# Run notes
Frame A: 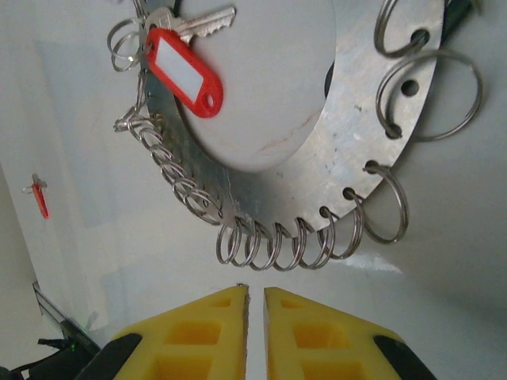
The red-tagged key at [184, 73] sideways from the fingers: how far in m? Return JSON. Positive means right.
{"right_m": -0.031}
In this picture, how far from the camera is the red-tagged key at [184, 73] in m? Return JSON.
{"result_m": 0.133}
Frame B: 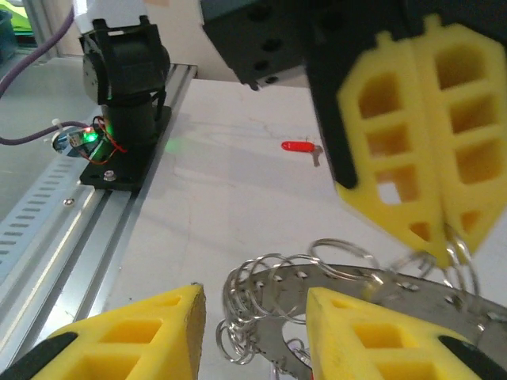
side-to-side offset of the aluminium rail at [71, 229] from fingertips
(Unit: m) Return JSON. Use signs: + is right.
{"right_m": -0.181}
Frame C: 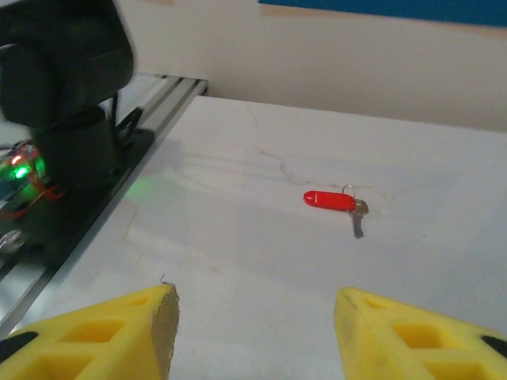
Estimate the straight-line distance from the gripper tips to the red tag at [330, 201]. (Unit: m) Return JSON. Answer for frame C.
{"result_m": 0.211}
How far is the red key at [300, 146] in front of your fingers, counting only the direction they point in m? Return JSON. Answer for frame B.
{"result_m": 0.362}
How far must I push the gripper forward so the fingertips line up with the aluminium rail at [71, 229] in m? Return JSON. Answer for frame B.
{"result_m": 0.184}
